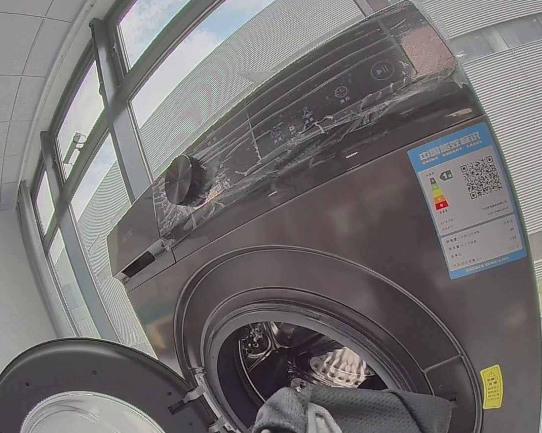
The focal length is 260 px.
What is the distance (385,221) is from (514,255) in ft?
0.360

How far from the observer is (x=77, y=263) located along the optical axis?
90.52 inches

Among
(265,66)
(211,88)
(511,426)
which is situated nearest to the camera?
(511,426)

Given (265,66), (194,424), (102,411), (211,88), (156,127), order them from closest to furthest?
(102,411)
(194,424)
(265,66)
(211,88)
(156,127)

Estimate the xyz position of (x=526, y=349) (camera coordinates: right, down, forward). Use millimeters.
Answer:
(223, 104, 136)

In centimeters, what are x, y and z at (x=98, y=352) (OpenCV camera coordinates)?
(-28.3, 20.2, 33.0)

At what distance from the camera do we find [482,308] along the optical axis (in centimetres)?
16.1

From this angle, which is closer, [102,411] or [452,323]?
[452,323]

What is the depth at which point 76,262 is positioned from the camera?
7.544ft

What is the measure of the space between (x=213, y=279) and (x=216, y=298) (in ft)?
0.094

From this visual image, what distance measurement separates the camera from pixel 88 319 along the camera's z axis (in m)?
2.311

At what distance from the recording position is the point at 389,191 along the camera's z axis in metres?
0.197

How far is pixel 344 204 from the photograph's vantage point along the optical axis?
0.218 metres

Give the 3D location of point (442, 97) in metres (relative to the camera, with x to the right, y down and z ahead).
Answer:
(0.126, -0.096, 0.166)

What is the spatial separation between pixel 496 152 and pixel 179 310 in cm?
42.9

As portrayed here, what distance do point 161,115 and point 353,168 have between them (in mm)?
1610

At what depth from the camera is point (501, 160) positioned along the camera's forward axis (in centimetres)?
15.0

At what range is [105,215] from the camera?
6.299ft

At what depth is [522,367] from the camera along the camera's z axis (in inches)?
5.37

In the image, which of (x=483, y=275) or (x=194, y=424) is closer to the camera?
(x=483, y=275)

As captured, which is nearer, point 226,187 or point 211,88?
point 226,187

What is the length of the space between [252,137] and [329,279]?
15.8 centimetres

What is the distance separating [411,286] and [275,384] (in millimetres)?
491
